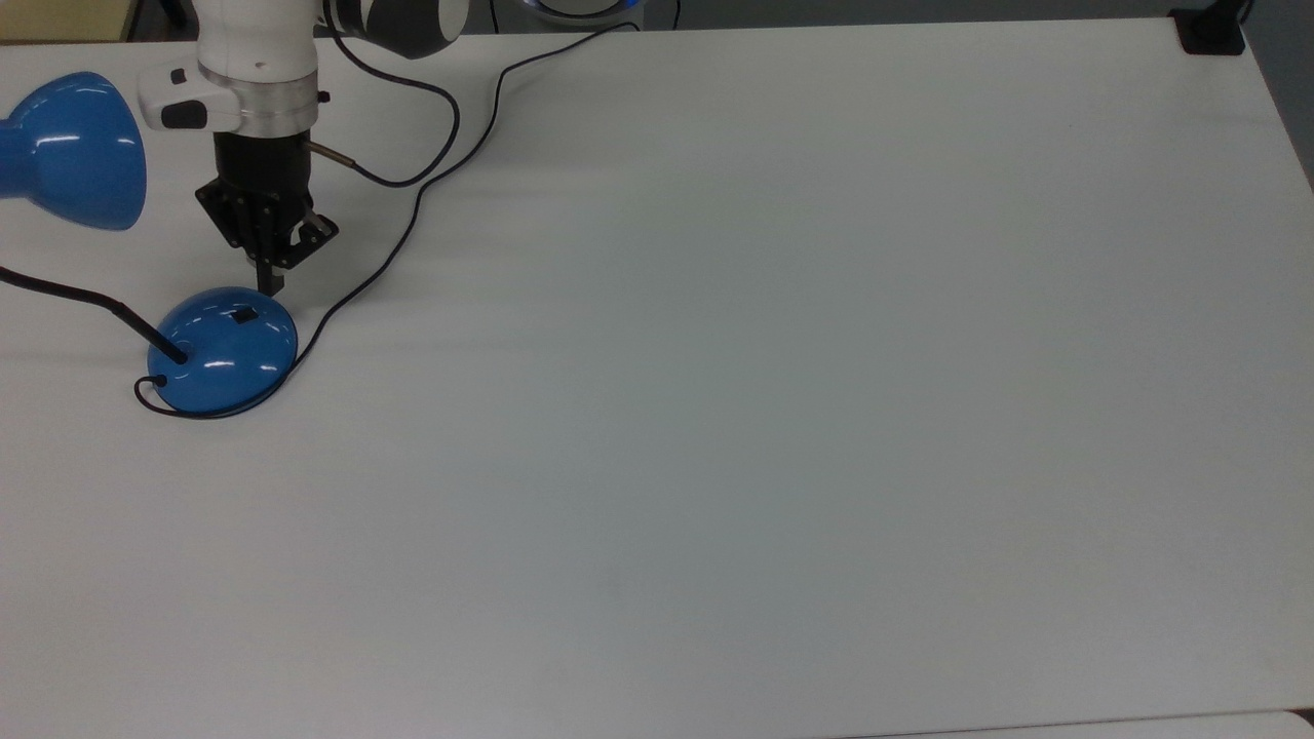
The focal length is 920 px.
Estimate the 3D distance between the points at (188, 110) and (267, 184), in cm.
8.2
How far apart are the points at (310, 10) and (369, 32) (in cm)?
6.1
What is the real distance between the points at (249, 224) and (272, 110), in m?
0.135
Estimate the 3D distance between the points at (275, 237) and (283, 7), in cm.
21.5
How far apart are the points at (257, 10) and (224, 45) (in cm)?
4.2
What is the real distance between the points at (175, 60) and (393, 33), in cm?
16.7
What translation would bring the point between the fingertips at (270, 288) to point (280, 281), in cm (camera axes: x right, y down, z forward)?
1.5, -0.5, -1.3
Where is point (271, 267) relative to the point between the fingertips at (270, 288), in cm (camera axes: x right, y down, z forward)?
1.6, -1.6, -3.5
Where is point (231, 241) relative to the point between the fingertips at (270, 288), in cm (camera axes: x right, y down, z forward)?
-1.8, -3.9, -4.0
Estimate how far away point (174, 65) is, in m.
0.701
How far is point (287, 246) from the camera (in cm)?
82.9
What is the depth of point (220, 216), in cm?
80.6
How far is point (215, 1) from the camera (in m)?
0.640
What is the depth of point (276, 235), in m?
0.811
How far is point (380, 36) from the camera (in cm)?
73.0
